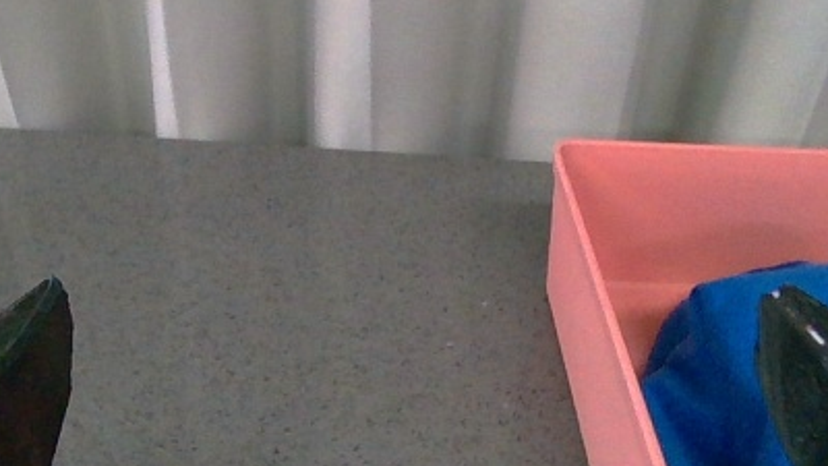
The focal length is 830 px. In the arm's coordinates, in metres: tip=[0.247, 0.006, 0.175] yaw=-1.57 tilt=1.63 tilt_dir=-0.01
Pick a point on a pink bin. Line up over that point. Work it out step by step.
Pink bin: at (595, 299)
Where the gripper would land: below the picture
Gap right in the picture ≈ 0.109 m
Gap up in the picture ≈ 0.220 m
Picture right, in the arm's axes = (cos(yaw), sin(yaw)) = (cos(-1.57), sin(-1.57)) = (0.001, -1.000)
Picture up, in the arm's axes = (-sin(yaw), cos(yaw)) = (1.000, 0.001)
Move = gap right * picture right + gap up * picture up = 0.109 * (0.001, -1.000) + 0.220 * (1.000, 0.001) = (0.220, -0.109) m
New position = tip + move = (0.247, 0.006) + (0.220, -0.109) = (0.467, -0.103) m
Distance to move = sqrt(0.220^2 + (-0.109)^2) = 0.246 m
Lined up to begin with (within 0.02 m)? 0.246 >= 0.02, so no
